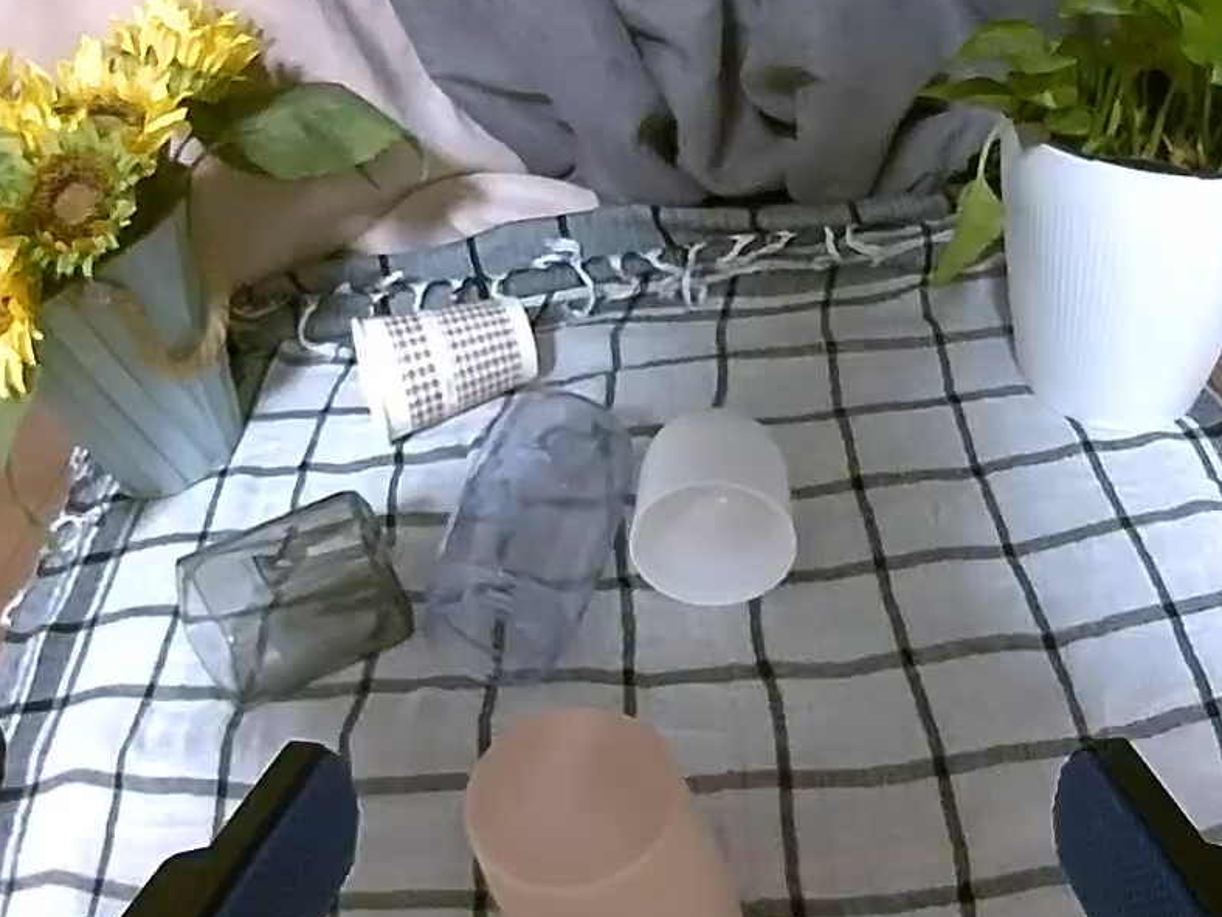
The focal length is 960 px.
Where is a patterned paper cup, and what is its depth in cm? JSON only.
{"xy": [427, 365], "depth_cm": 50.0}
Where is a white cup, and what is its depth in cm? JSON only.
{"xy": [711, 532], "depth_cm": 39.6}
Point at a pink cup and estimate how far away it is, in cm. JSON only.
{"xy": [599, 861], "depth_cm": 22.6}
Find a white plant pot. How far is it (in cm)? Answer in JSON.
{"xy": [1134, 266], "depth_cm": 39.2}
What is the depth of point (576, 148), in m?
0.632
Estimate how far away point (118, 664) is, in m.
0.426
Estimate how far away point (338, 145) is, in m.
0.482
